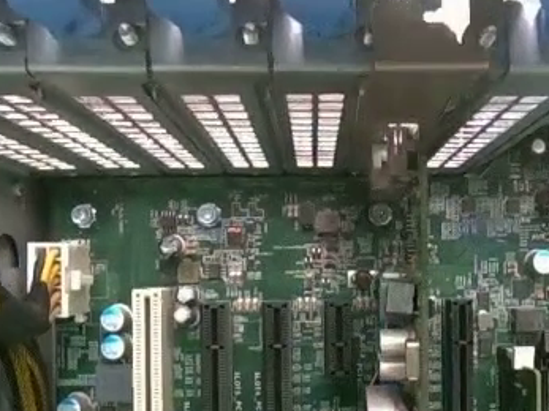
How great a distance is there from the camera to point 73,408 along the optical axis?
20.5 centimetres

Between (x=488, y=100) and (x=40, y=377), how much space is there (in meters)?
0.155

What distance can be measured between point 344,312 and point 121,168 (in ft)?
0.277

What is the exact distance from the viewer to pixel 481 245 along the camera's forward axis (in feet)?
0.684

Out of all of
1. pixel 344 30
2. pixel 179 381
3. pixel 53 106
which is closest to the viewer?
pixel 344 30

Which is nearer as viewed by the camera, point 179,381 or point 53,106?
point 53,106

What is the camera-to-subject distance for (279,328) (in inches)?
7.92

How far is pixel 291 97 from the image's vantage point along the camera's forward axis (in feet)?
0.410

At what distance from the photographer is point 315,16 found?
10.2cm

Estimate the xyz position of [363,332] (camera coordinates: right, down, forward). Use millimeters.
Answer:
(30, 43, 207)

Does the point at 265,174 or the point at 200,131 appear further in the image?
the point at 265,174

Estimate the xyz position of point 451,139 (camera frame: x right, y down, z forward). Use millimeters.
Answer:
(46, -17, 160)

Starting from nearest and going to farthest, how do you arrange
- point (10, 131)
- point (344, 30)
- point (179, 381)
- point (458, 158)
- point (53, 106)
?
point (344, 30) < point (53, 106) < point (10, 131) < point (458, 158) < point (179, 381)

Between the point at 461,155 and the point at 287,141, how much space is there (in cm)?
5.4

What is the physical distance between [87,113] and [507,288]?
0.475 feet

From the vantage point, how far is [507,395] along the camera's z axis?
0.196 meters

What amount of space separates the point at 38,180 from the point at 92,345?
0.188ft

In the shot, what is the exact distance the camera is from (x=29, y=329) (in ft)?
0.533

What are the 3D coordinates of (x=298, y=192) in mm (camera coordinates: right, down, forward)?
(9, -4, 216)

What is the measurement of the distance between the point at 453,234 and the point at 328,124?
0.084 metres

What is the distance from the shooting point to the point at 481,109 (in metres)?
0.131

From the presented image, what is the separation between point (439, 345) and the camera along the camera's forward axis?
20.4 cm

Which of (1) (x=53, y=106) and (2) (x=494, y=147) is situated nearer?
(1) (x=53, y=106)
